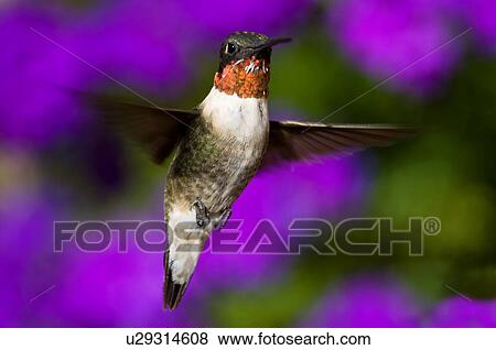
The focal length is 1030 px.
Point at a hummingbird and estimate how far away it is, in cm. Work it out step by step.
Position in the image: (227, 149)
Endpoints: (165, 197), (289, 41)
Span in the image = sqrt((289 - 165)^2 + (197 - 41)^2) = 199 px
True span ≈ 4.9 cm
Distance from the camera = focal length * true span / span in the image = 1030 * 4.9 / 199 = 25.4 cm
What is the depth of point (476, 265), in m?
0.337
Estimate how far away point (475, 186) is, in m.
0.331
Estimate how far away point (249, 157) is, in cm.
24.6
